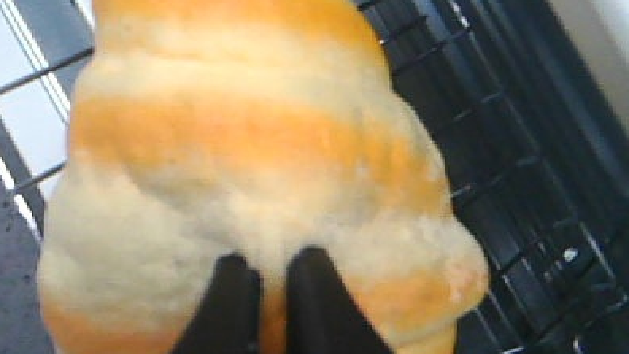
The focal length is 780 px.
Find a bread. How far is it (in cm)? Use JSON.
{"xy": [243, 126], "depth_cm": 11.2}
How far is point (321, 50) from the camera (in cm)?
12.6
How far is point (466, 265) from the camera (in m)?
0.131
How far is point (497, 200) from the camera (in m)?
0.316
